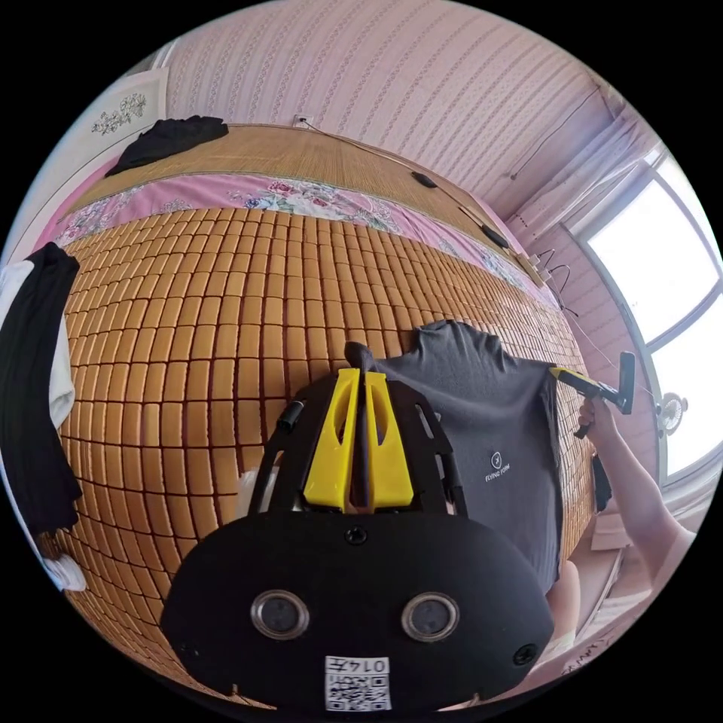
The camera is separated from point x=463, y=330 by 34.3 cm.
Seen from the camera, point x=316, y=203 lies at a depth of 35.4 cm.
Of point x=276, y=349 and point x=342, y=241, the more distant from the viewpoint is point x=342, y=241.
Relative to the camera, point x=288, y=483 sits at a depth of 6.2 cm.
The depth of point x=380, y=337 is 27.2 cm.
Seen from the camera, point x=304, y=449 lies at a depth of 7.4 cm.
